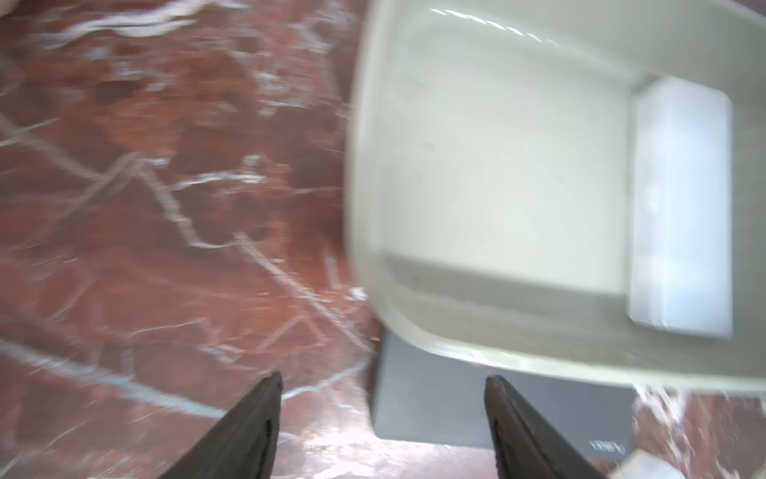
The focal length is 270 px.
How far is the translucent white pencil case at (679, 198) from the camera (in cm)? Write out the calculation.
Real size ~ 19.6 cm
Endpoints: (679, 332), (680, 78)
Size in pixels = sqrt((680 - 679)**2 + (332 - 78)**2) = 254 px
Distance from the camera = focal length * real size / size in pixels = 270 * 19.6 / 254 = 20.8 cm
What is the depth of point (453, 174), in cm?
21.1
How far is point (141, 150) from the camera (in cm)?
17.5
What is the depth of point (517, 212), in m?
0.219
